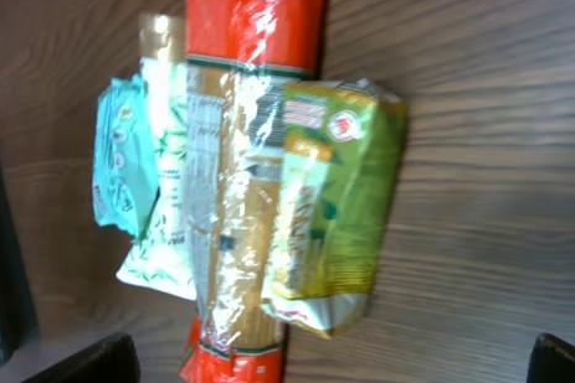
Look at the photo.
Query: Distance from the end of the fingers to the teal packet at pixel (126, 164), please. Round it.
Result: The teal packet at pixel (126, 164) is 26 centimeters away.
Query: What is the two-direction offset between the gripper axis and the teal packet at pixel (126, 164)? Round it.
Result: The in-plane displacement from the gripper axis to the teal packet at pixel (126, 164) amounts to 15 centimeters to the left and 2 centimeters down.
